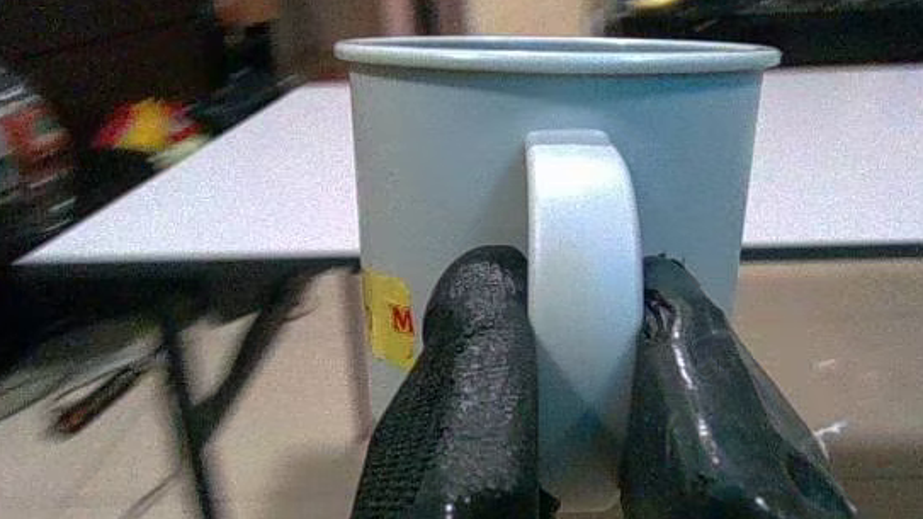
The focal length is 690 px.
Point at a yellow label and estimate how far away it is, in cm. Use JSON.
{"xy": [390, 317], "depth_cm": 12.4}
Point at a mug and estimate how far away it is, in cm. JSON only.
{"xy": [594, 155], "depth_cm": 8.5}
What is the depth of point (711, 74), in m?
0.10
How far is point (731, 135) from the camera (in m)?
0.11
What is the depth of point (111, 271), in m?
0.51
